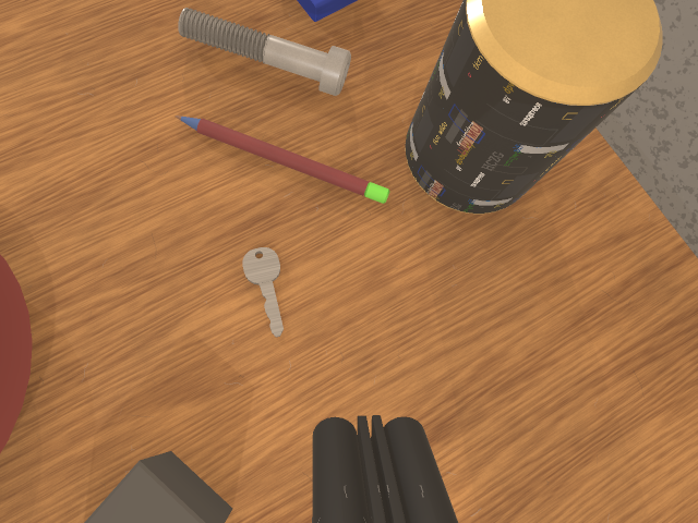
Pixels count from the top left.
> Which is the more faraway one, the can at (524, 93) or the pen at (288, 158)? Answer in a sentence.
In terms of distance to the camera, between the can at (524, 93) and the pen at (288, 158) the larger belongs to the pen.
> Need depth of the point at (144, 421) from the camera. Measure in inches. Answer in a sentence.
Measured from the camera, the point at (144, 421) is 9 in away.
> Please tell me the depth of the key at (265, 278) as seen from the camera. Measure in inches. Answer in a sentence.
The camera sees the key at (265, 278) at a depth of 10 in.
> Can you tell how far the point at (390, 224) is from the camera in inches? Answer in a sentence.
The range from the camera to the point at (390, 224) is 11 in.
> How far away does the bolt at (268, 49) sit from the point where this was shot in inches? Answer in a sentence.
In this image, the depth of the bolt at (268, 49) is roughly 11 in.
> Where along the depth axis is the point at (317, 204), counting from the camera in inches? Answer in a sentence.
In this image, the depth of the point at (317, 204) is roughly 11 in.
